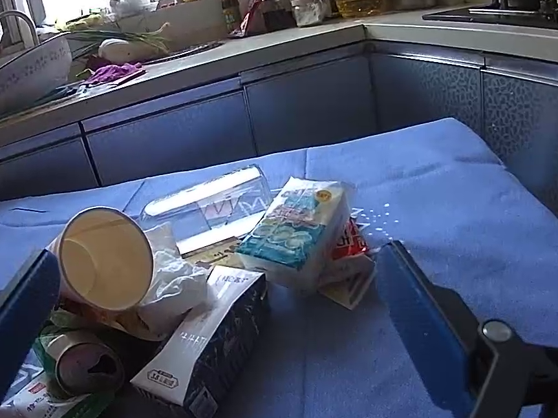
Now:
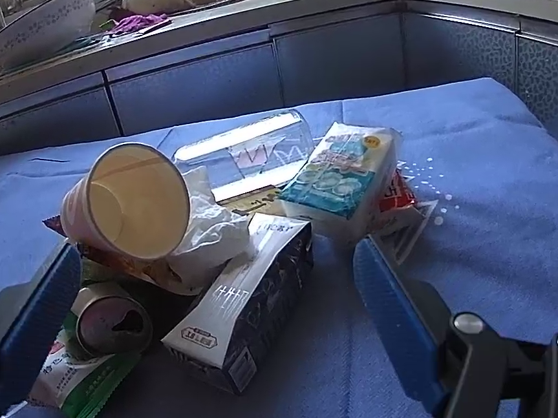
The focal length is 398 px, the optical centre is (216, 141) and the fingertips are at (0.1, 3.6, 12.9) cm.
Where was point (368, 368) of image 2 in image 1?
[320, 404]
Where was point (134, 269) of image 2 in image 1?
[106, 318]
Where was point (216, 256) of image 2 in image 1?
[178, 306]
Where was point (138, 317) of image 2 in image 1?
[111, 361]
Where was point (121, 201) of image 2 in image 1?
[94, 256]
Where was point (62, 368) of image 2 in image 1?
[44, 406]
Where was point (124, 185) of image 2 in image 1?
[95, 243]
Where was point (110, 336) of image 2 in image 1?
[86, 377]
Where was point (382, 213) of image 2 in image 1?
[335, 261]
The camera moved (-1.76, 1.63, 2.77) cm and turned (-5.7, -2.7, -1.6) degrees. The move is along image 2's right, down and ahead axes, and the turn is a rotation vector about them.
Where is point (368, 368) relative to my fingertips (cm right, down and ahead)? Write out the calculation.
Match in image 1: (320, 404)
Lens distortion: too large to triangulate
Depth by eye ≈ 20.2 cm
Right of the camera ≈ 9.3 cm
Down from the camera ≈ 13.9 cm
Offset = (right, down, depth) - fingertips = (9.3, 13.9, 20.2) - (0.1, 3.6, 12.9) = (9.2, 10.3, 7.3) cm
Would the fingertips close on that exact spot? no
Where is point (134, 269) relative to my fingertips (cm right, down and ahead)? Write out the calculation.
Match in image 1: (106, 318)
Lens distortion: too large to triangulate
Depth by eye ≈ 25.0 cm
Right of the camera ≈ -5.4 cm
Down from the camera ≈ 8.4 cm
Offset = (right, down, depth) - fingertips = (-5.4, 8.4, 25.0) - (0.1, 3.6, 12.9) = (-5.5, 4.8, 12.1) cm
Would the fingertips close on that exact spot? no
